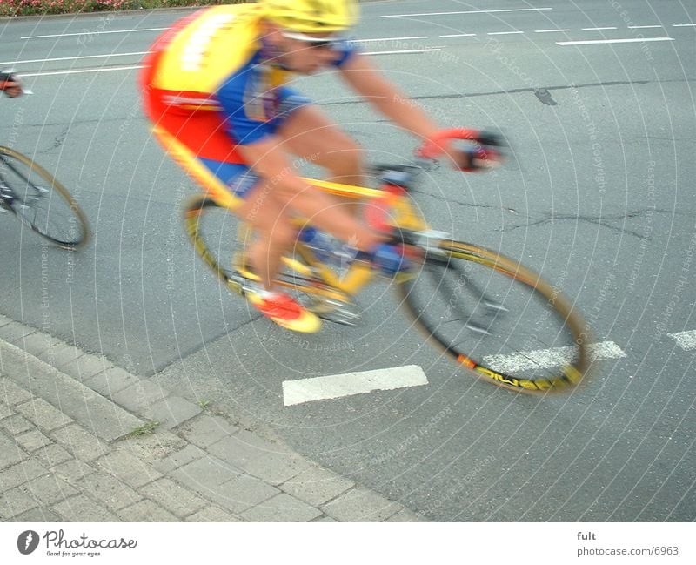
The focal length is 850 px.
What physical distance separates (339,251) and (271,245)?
1.09 feet

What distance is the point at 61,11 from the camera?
642 inches

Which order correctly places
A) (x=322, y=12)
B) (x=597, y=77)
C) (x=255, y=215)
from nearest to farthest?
(x=322, y=12) < (x=255, y=215) < (x=597, y=77)

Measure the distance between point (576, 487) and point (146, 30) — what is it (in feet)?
40.7

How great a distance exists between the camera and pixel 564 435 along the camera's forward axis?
12.3ft

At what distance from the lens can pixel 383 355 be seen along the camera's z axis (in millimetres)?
4422

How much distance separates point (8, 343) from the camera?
182 inches

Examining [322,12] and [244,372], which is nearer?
[322,12]

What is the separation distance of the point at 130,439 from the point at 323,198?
1365 millimetres

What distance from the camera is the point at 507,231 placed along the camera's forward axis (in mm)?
5750

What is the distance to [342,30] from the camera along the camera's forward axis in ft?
11.6

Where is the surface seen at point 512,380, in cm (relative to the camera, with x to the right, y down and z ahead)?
(79, 47, 405)

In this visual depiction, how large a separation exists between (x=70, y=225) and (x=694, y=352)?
393 cm

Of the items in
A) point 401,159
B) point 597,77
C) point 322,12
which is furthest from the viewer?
point 597,77

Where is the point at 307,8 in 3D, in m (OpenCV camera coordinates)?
(-0.16, -1.11, 3.44)

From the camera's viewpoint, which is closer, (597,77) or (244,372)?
(244,372)

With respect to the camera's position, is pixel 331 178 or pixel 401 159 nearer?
pixel 331 178

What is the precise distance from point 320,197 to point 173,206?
9.04 feet

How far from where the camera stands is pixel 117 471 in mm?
3449

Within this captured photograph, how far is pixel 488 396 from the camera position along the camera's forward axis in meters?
4.05

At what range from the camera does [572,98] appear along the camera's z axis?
8.49 metres

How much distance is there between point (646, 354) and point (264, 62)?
93.3 inches

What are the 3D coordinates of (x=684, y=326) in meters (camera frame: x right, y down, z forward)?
(1.79, 0.24, 4.52)
